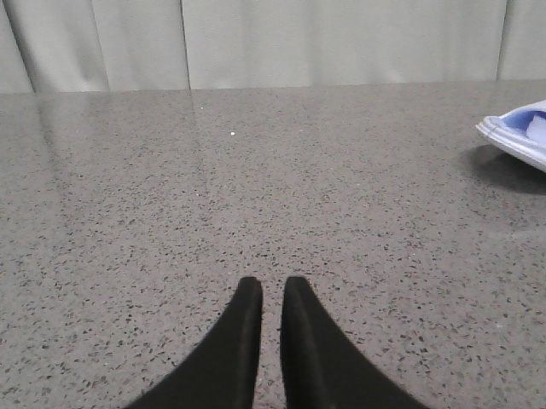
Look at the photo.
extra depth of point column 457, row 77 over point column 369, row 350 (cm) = 41.7
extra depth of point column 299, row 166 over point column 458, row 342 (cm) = 17.4
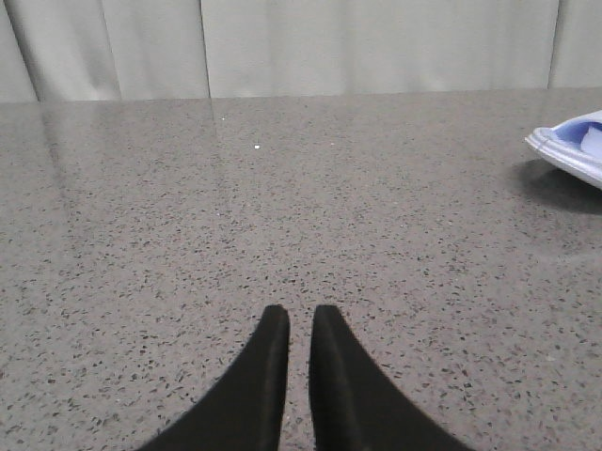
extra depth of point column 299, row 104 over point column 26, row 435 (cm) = 40.1
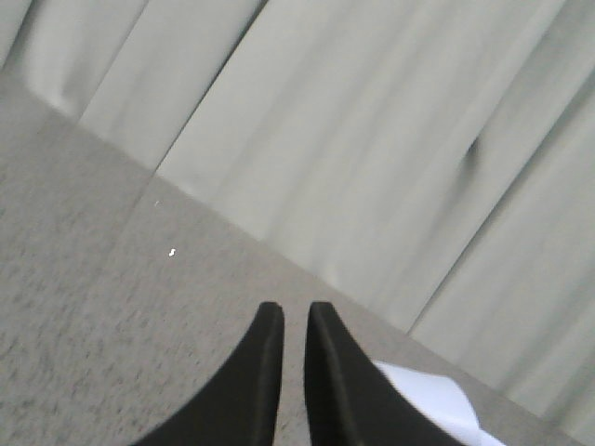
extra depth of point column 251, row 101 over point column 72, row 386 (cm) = 36.5
